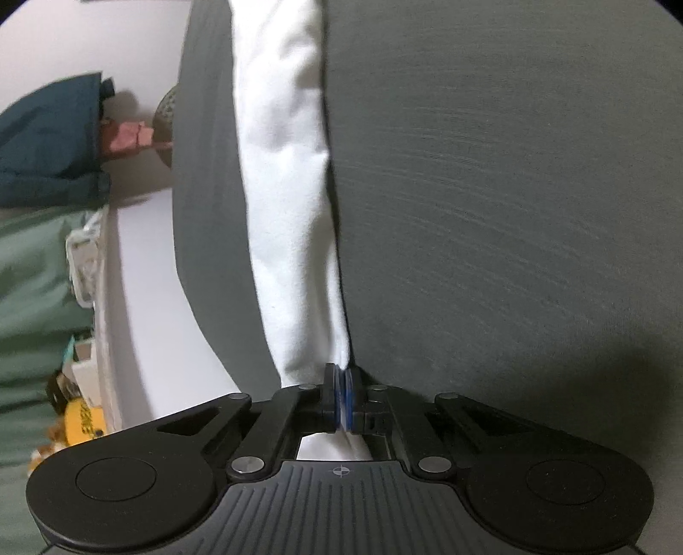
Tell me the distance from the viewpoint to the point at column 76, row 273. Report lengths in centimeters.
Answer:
About 77.5 centimeters.
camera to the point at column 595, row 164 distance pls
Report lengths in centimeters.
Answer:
Depth: 5.1 centimeters.
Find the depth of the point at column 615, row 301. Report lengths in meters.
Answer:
The camera is 0.054 meters from the point at column 615, row 301.
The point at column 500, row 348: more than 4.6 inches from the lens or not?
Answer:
no
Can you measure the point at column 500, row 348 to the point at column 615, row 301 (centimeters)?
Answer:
Approximately 3.7 centimeters.
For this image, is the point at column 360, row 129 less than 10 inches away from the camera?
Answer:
yes
